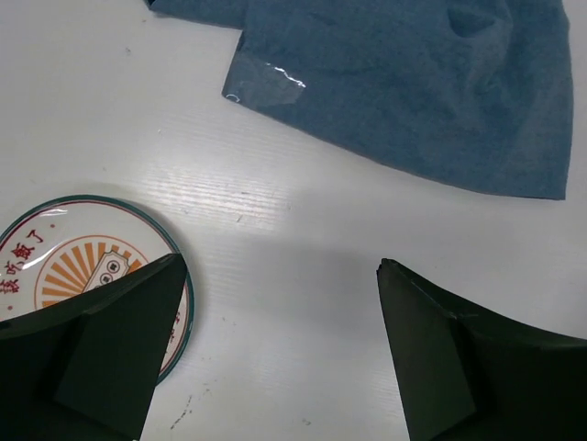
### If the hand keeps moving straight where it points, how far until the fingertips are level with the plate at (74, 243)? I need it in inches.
I'd say 4.7 in.

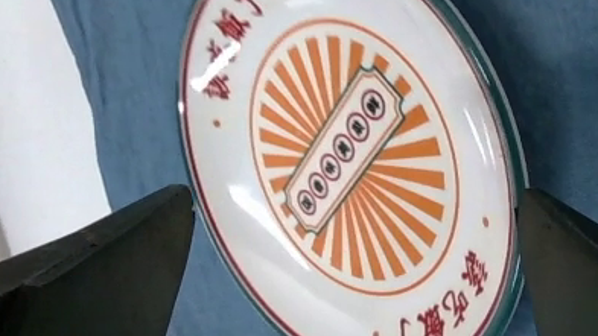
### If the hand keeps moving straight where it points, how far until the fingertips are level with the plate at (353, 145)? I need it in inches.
I'd say 3.0 in.

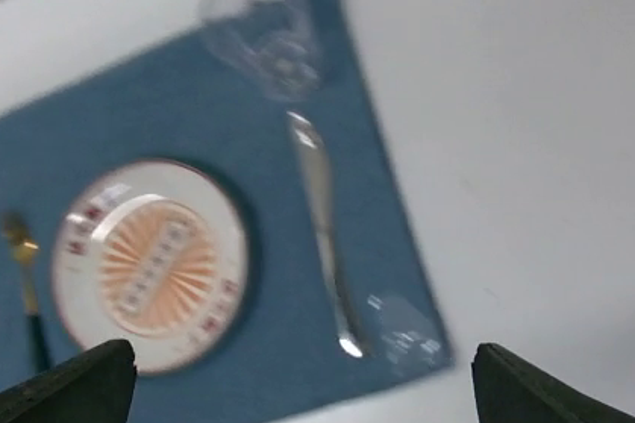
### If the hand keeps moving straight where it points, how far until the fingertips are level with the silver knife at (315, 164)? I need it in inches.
I'd say 12.9 in.

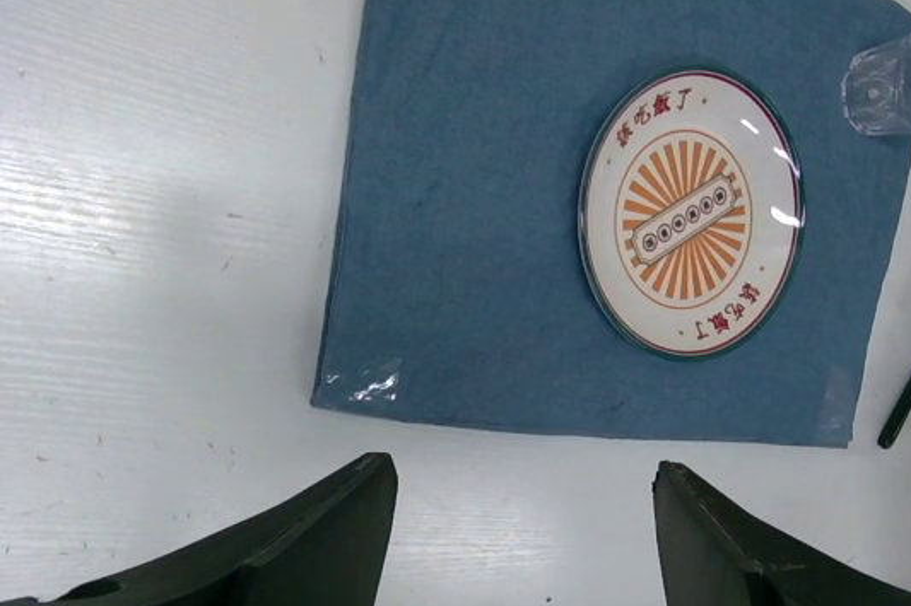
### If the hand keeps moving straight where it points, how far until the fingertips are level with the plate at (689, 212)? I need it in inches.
I'd say 12.8 in.

